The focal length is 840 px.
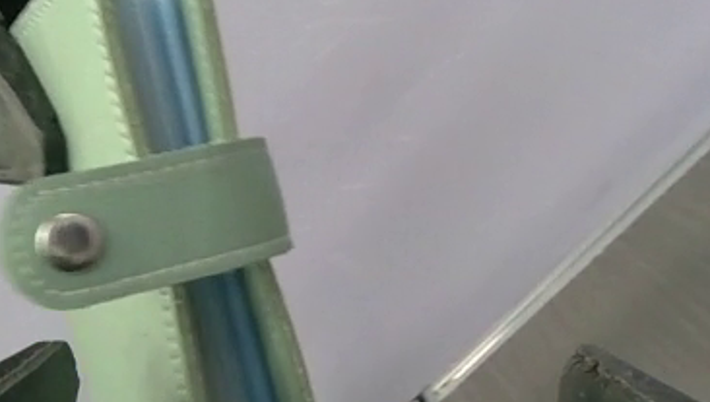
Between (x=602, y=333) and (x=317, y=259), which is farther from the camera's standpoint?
(x=317, y=259)

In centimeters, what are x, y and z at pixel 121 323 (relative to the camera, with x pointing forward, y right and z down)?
(16.3, -4.6, 2.4)

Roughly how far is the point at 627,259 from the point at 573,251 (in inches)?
4.82

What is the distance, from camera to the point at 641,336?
0.574 m

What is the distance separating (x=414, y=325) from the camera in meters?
0.768

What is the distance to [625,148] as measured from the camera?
74.9 cm

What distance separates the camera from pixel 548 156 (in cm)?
73.6

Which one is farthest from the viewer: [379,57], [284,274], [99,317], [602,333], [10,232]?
[284,274]

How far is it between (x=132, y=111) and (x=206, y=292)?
0.117 feet

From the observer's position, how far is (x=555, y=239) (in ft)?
2.516

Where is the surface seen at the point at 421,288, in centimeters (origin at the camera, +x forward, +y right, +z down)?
(75.7, 6.0, 8.0)

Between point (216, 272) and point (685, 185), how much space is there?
1.873ft

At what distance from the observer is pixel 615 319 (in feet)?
1.970

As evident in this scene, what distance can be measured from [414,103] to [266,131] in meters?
0.122

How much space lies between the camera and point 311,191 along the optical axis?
0.704 meters

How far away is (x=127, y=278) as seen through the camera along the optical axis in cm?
14.3

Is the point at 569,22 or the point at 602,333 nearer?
the point at 602,333

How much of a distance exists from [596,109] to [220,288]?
62.6 cm

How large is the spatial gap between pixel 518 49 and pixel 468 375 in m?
0.269

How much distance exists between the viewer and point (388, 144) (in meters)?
0.704

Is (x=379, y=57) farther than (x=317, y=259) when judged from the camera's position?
No

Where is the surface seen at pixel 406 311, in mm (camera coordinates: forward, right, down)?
(762, 46, 102)

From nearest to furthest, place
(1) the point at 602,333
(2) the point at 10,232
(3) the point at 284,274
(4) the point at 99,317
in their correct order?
(2) the point at 10,232, (4) the point at 99,317, (1) the point at 602,333, (3) the point at 284,274
